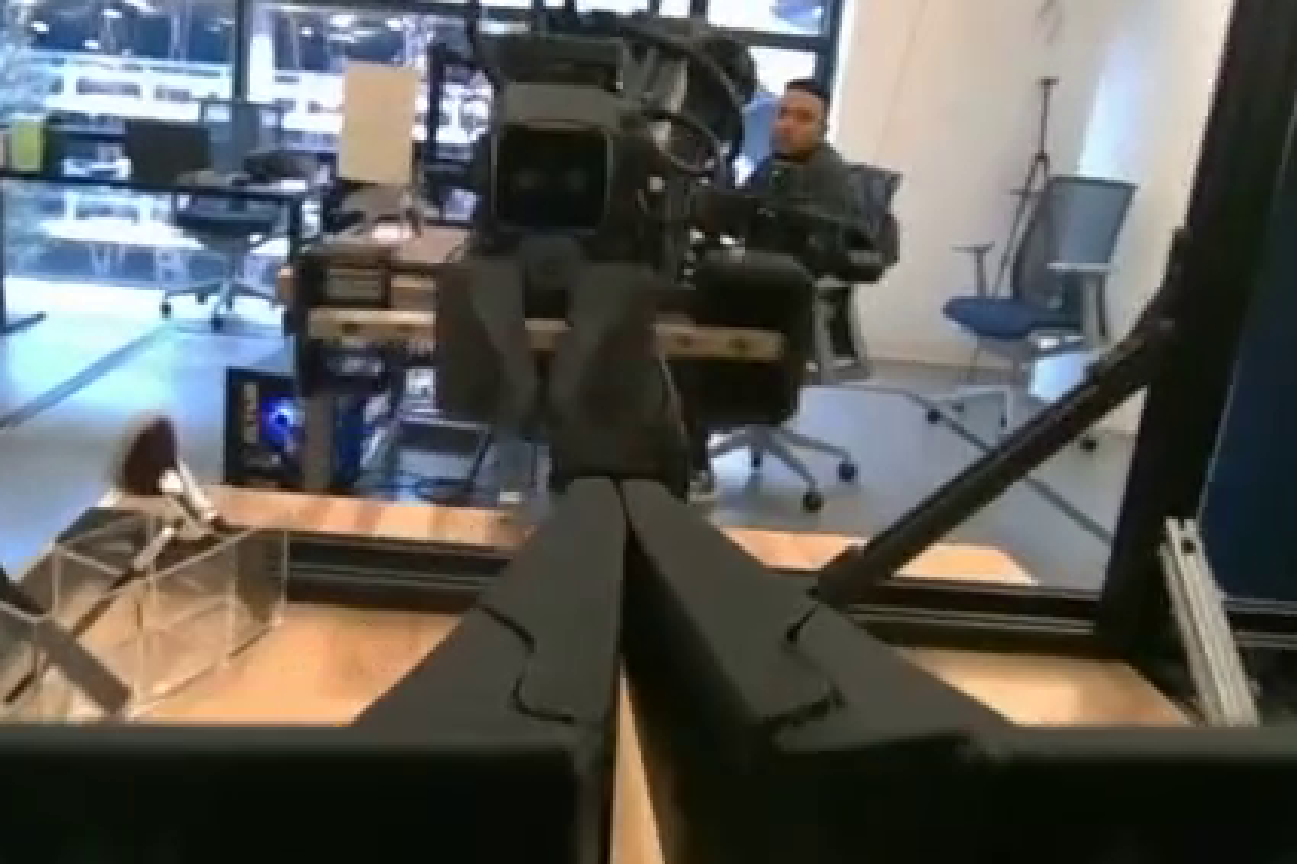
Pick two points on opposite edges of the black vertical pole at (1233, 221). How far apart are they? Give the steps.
Physical size ≈ 4.6 cm
Edges: (1188, 210), (1265, 230)
Size in pixels = √((1265 − 1188)² + (230 − 210)²) = 80 px
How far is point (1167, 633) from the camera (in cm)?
65.7
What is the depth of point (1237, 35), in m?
0.592
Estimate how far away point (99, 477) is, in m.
2.909
